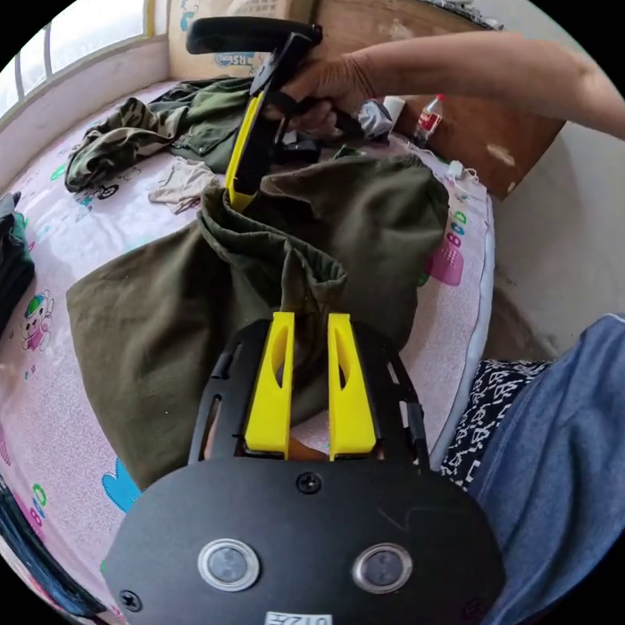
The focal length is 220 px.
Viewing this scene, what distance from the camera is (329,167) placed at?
1.352 feet

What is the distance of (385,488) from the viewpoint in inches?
1.77

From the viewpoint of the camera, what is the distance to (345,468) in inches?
1.98

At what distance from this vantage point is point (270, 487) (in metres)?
0.045

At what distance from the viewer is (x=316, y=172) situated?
0.400m

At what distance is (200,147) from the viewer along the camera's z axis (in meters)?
0.471

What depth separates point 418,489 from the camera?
4.4cm

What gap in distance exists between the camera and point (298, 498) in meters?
0.043
